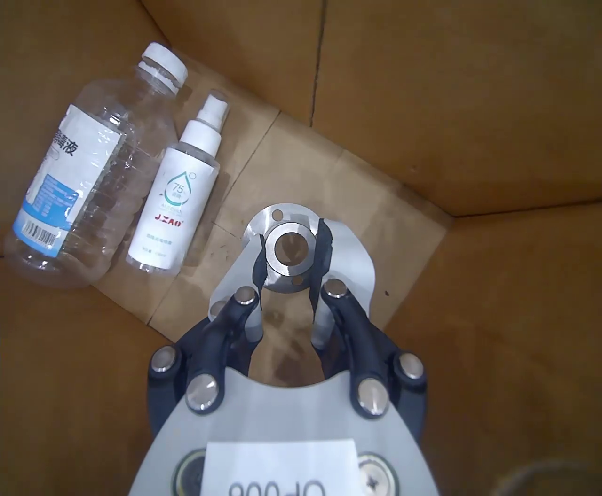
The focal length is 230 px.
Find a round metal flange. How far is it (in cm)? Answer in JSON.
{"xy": [279, 279], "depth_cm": 13.6}
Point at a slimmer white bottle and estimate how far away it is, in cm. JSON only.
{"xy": [189, 169], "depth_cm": 15.8}
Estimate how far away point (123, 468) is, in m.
0.096
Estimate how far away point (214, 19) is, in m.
0.124
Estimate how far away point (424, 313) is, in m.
0.154
